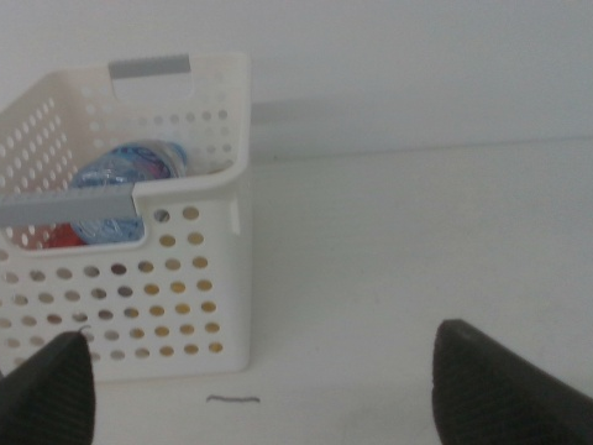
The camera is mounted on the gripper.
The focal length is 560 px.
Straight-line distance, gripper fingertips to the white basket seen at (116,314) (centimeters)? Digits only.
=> 22.7
